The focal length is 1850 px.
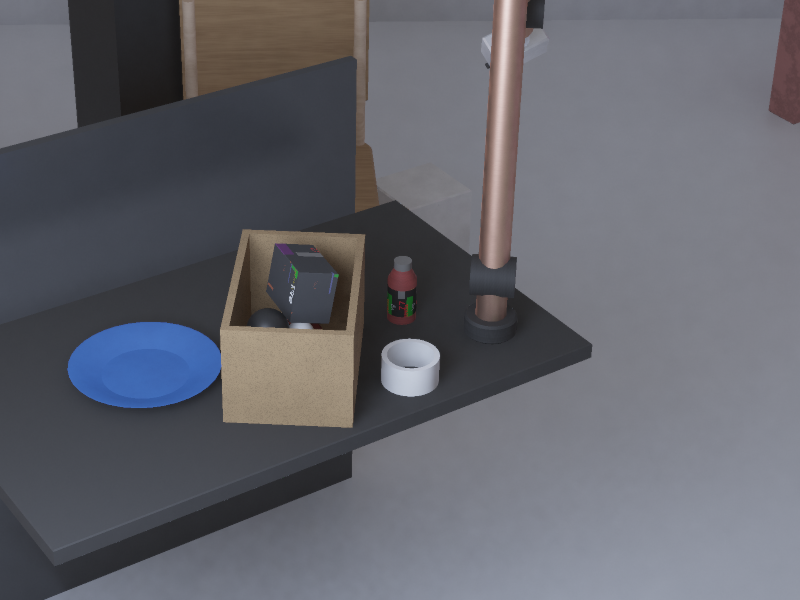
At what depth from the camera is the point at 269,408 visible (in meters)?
2.84

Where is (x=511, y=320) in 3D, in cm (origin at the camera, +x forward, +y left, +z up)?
(305.3, -18.4, -3.4)

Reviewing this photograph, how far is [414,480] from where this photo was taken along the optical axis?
397.3cm

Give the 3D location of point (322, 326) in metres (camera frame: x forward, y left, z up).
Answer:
(3.083, 0.129, -0.044)

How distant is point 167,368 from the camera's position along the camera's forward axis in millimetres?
2967

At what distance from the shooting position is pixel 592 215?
4967 mm

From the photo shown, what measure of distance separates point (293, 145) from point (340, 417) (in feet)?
2.58

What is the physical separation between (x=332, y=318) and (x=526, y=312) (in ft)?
1.09

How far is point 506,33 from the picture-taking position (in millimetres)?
2856

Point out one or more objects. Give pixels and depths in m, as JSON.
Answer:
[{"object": "box", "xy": [302, 283], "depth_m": 2.846}, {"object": "plate", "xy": [144, 364], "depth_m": 2.975}]

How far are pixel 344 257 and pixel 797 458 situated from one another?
1.49 m

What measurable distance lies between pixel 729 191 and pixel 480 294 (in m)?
2.23

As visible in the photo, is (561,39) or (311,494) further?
(561,39)

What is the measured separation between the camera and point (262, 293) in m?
3.07

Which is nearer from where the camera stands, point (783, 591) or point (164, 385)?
point (164, 385)

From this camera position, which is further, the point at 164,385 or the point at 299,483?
the point at 299,483

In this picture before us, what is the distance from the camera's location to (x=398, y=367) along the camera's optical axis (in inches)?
114.43

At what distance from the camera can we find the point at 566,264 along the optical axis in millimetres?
4748
